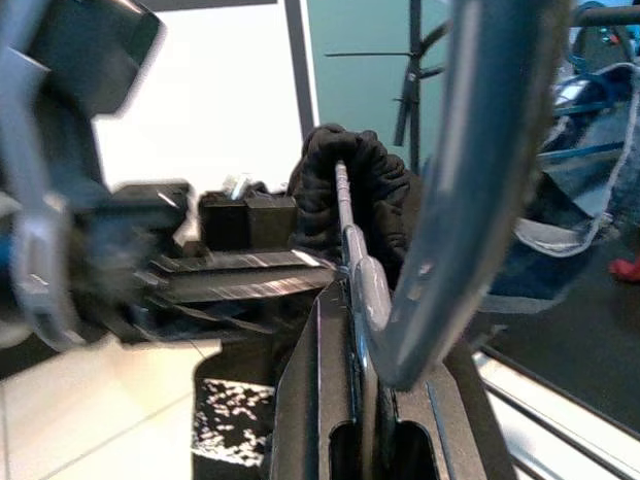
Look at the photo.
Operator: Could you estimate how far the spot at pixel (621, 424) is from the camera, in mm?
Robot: around 852 mm
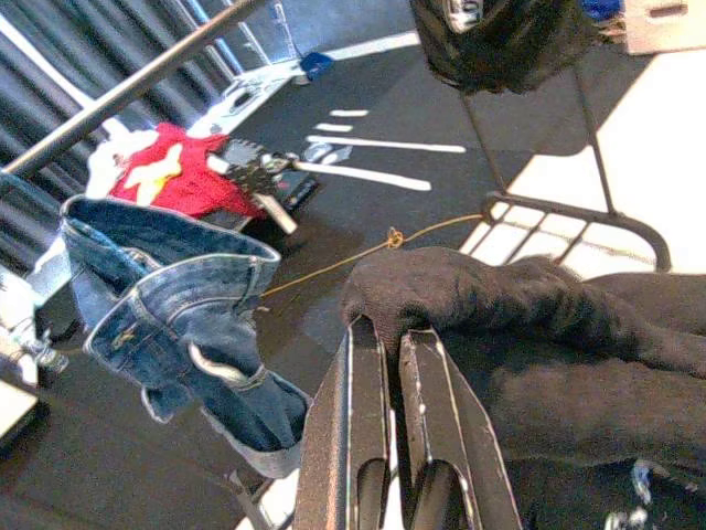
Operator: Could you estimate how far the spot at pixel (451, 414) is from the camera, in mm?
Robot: around 72 mm
